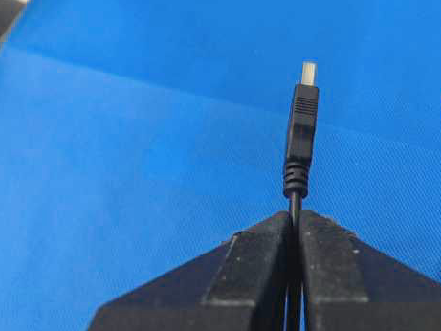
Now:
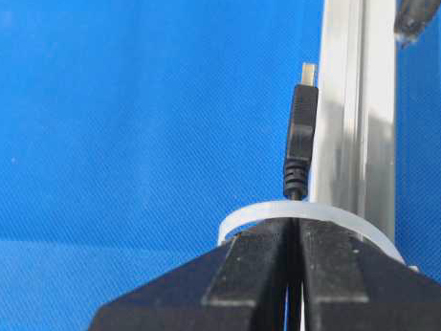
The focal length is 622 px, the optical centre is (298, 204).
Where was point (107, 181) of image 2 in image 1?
[327, 76]
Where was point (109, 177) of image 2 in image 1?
[329, 74]
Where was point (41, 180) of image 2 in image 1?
[275, 68]
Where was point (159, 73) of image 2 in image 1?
[376, 0]
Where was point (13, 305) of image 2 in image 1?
[248, 154]
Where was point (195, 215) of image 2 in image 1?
[396, 113]
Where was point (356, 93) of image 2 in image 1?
out of view
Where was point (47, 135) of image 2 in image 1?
[282, 35]
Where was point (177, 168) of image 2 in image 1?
[384, 75]
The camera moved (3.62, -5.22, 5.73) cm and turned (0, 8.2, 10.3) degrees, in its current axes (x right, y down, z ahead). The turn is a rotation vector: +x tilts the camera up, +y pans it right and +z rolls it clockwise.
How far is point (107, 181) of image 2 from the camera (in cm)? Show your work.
Match in image 1: (327, 76)
Lens distortion: small
Corrected for the turn = (327, 76) rotated by (0, -8.2, -10.3) degrees = (215, 80)
Parallax in x = 215 - 107 = 108 px
Pixels from centre = 215 - 298 = -83 px
Depth = (focal length · move right - pixels from centre · move ahead) / parallax = (622 · 3.62 - (-83) · 5.73) / 108 = (2251.64 - (-475.59)) / 108 = 2727.23 / 108 = 25.3 cm
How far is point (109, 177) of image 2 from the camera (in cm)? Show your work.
Match in image 1: (329, 74)
Lens distortion: small
Corrected for the turn = (329, 74) rotated by (0, -8.2, -10.3) degrees = (216, 78)
Parallax in x = 216 - 109 = 107 px
Pixels from centre = 216 - 298 = -82 px
Depth = (focal length · move right - pixels from centre · move ahead) / parallax = (622 · 3.62 - (-82) · 5.73) / 107 = (2251.64 - (-469.86)) / 107 = 2721.5 / 107 = 25.4 cm
